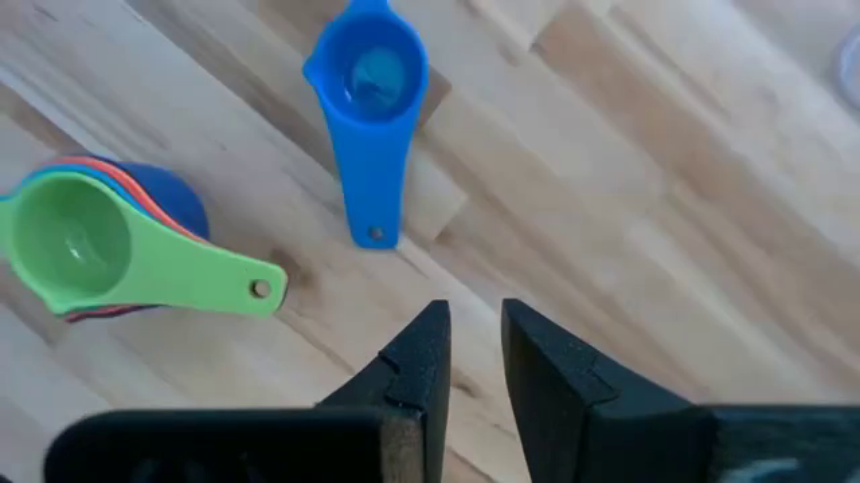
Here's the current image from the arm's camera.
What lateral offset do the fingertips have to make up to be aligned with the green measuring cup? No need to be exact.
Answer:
For the green measuring cup: 8 inches to the left.
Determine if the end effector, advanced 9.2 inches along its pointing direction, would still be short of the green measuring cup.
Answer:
no
